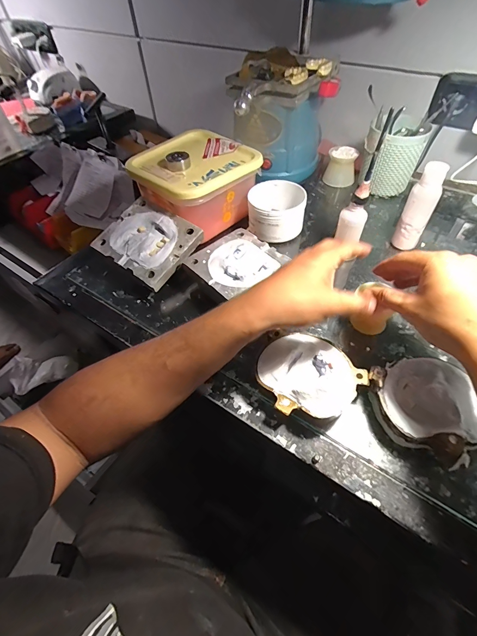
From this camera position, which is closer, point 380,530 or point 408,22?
point 380,530

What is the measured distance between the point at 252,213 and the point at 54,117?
2.517 ft

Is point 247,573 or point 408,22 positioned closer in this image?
point 247,573

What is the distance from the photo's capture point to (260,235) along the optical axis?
500 millimetres

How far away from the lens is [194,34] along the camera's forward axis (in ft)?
3.093

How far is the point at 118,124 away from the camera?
37.68 inches

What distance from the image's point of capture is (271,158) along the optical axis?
1.871 feet

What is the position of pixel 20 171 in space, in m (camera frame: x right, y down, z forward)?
(-0.602, -0.405, 0.865)

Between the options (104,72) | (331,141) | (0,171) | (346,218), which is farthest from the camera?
(104,72)

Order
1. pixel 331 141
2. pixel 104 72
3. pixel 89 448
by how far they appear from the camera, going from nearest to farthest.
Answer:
pixel 89 448
pixel 331 141
pixel 104 72

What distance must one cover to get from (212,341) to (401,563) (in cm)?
43.6

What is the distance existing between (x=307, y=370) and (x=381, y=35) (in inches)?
24.92

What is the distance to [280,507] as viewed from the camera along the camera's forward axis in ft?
1.692

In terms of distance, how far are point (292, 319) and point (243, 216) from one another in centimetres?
32.1

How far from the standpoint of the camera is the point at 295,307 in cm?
28.7

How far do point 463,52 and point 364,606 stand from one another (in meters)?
0.908

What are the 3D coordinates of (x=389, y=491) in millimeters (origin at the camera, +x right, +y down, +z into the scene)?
(141, 162, 292)

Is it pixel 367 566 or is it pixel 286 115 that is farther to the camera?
pixel 286 115

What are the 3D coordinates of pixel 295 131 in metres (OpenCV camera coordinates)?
(0.099, -0.323, 0.543)

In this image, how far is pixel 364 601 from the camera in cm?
43.0

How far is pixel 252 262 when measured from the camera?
435 millimetres

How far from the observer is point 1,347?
1415 mm

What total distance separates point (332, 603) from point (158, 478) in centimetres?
30.6
